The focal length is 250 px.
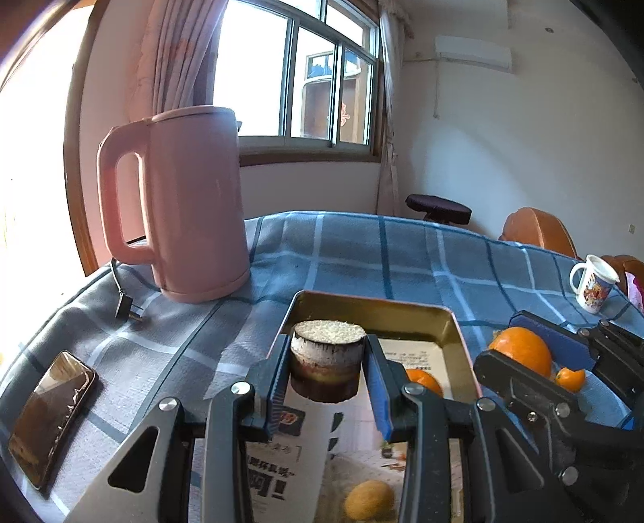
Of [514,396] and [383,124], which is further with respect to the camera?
[383,124]

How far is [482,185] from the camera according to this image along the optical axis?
1.99 m

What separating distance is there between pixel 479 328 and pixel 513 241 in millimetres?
1737

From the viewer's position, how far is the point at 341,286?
32.2 cm

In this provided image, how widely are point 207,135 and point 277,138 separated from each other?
1221mm

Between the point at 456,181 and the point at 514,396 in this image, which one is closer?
the point at 514,396

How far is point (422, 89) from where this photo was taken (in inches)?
73.42

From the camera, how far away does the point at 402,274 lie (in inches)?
13.70

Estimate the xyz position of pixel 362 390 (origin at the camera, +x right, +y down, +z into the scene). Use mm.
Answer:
(30, 91, 183)

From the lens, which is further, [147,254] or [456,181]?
[456,181]

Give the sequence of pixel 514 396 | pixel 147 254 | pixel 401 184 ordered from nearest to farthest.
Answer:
1. pixel 514 396
2. pixel 147 254
3. pixel 401 184

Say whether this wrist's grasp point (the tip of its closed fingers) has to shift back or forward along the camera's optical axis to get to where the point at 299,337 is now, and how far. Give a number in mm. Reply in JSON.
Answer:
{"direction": "back", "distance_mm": 27}

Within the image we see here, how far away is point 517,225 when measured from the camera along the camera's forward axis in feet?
4.48

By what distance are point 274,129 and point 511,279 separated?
55.29 inches

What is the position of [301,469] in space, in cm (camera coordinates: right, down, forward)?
(-1.5, 12.3, 12.3)

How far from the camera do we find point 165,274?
25.6cm

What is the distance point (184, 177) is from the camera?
0.21m

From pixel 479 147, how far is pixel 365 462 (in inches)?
105.42

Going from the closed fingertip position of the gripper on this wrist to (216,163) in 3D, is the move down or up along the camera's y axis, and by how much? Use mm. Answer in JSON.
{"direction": "up", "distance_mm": 160}

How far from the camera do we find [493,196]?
196.6 centimetres

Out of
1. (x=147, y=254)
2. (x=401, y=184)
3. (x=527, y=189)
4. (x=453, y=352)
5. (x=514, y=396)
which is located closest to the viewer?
(x=514, y=396)

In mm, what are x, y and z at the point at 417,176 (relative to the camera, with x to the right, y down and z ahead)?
(995, -1077, 2354)

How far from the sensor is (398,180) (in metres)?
2.48

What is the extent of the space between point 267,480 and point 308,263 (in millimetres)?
284

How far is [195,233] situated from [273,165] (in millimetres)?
1125

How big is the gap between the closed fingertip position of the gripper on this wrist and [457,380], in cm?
12.4

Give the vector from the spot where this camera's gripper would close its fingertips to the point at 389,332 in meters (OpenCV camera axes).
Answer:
(0.066, 0.021, 0.108)
